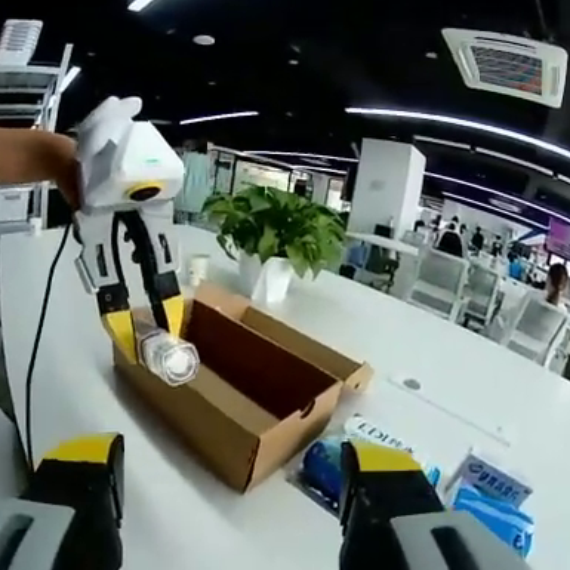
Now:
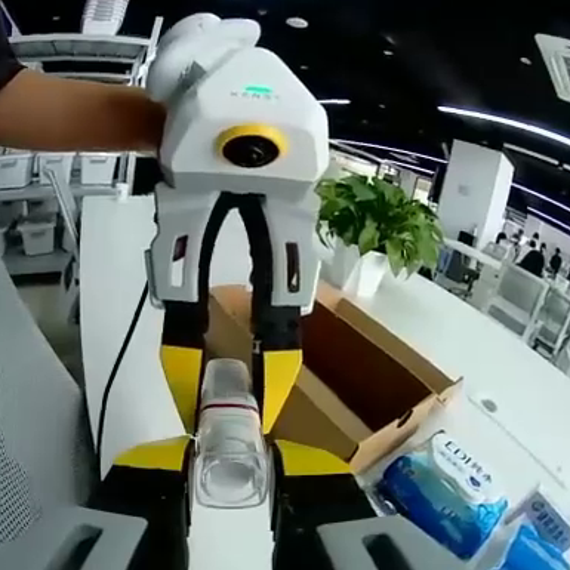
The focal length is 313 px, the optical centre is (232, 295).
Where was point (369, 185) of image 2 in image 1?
[266, 195]
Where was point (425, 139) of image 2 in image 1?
[335, 142]
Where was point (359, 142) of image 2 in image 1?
[269, 152]
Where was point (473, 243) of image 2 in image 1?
[390, 234]
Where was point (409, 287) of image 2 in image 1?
[319, 287]
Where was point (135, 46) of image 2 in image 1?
[46, 76]
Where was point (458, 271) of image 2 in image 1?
[378, 263]
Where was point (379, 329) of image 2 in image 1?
[287, 330]
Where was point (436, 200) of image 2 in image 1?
[349, 199]
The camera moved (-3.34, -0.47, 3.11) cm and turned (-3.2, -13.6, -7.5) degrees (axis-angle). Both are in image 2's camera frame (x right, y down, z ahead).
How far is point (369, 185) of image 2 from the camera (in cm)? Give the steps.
Same point in image 1: (266, 195)
Lens distortion: too large to triangulate
Depth by eye ≈ 62.2 cm
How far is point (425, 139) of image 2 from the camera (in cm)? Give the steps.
Same point in image 1: (335, 142)
Lens distortion: too large to triangulate
Depth by eye ≈ 464.9 cm
